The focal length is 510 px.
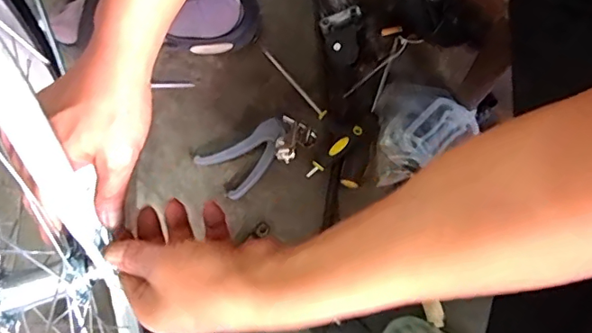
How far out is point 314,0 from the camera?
2.382 feet

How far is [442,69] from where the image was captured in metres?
0.71

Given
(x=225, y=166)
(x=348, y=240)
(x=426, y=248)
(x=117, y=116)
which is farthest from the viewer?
(x=225, y=166)

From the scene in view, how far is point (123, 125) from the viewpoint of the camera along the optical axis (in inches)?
13.68

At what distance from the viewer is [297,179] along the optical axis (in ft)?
2.24

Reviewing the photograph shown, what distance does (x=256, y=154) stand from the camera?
2.254 ft

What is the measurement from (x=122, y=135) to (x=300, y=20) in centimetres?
45.2

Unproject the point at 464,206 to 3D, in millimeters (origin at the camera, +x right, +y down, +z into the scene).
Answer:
(88, 20, 272)

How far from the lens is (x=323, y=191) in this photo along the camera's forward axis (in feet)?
2.23

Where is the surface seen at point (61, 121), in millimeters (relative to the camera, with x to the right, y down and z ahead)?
(-154, -30, 336)

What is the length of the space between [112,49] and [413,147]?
16.13 inches

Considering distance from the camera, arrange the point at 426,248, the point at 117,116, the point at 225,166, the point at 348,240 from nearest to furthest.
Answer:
the point at 426,248
the point at 348,240
the point at 117,116
the point at 225,166

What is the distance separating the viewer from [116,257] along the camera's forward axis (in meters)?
0.37

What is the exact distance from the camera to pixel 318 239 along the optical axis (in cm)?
32.4

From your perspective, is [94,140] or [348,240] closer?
[348,240]

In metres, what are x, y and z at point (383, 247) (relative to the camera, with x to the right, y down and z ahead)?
(0.048, 0.044, 0.289)

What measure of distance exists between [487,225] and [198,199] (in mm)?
476

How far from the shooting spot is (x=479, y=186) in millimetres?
271

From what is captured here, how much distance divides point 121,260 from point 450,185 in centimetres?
23.3

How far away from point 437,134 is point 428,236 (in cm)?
39.3

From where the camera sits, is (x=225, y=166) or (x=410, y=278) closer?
(x=410, y=278)

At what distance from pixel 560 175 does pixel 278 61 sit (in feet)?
1.71

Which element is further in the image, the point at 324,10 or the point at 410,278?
the point at 324,10
